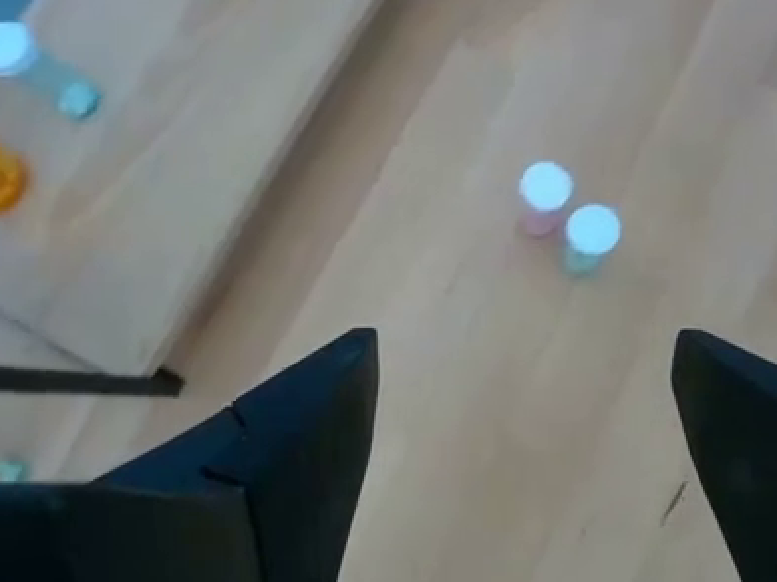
To stack the pink bottle at (545, 179) on top of the small bottle at (10, 54), which way across the picture must the pink bottle at (545, 179) be moved, right or left?
left
A robot computes the horizontal offset from the pink bottle at (545, 179) to the small bottle at (10, 54) in image pixels, with x increasing rightward. Is that offset negative or positive?
negative
